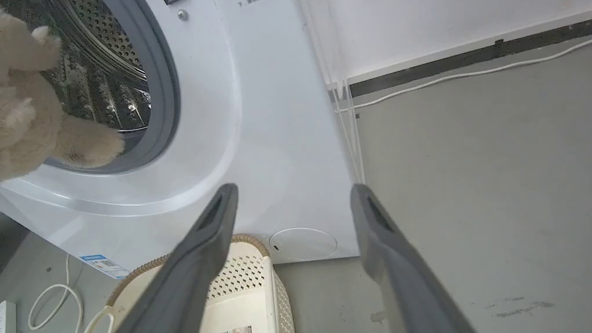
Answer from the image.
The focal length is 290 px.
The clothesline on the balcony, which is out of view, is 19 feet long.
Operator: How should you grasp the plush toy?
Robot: Gently, by its soft body
Operator: Answer this for the image: pixel x=369, y=221 closer to the camera than the basket at x=247, y=271?
Robot: yes
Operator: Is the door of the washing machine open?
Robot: Yes, the washing machine's door is open.
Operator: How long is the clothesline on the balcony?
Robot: The clothesline on the balcony is 19 feet long.
Operator: How much is the distance from the basket at x=247, y=271 to pixel x=382, y=324? Tell me briefly.
Robot: 240 mm or so.
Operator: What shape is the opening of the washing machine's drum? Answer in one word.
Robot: Round
Operator: Need depth of pixel x=382, y=324 from the camera. Tell me briefly.
Robot: Around 437 mm.
Operator: What is the depth value of pixel x=118, y=9? Tell me briefly.
Robot: 239 mm or so.
